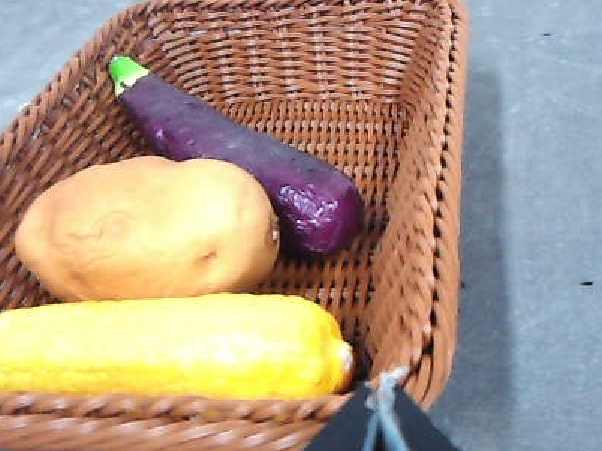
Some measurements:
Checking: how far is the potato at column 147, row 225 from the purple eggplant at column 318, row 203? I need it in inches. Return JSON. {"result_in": 2.6}
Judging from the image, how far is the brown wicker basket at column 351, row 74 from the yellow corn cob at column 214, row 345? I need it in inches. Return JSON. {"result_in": 9.0}
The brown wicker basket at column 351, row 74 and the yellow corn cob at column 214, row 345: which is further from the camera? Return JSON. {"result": "brown wicker basket"}
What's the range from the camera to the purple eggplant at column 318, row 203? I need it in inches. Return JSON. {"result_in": 10.3}
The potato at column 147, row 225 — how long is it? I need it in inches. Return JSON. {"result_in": 3.6}
